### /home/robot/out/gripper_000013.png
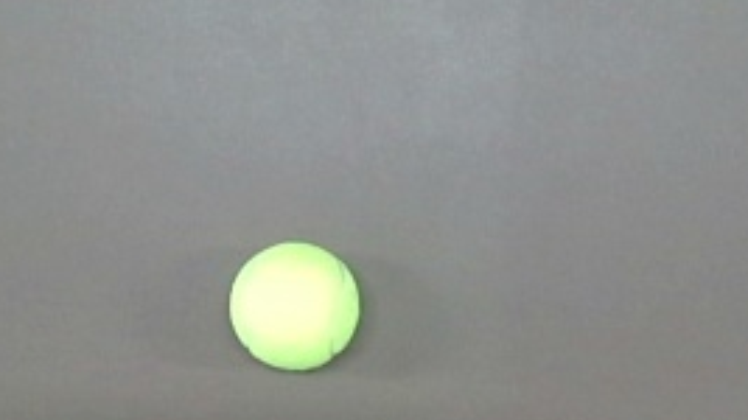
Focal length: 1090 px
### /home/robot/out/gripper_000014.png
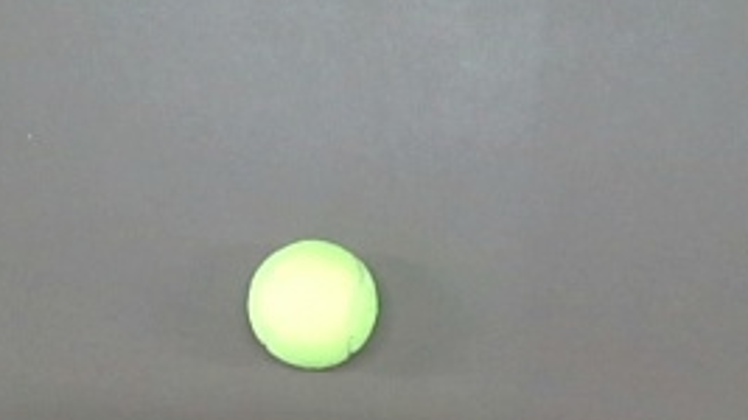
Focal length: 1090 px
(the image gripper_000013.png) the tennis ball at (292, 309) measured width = 68mm
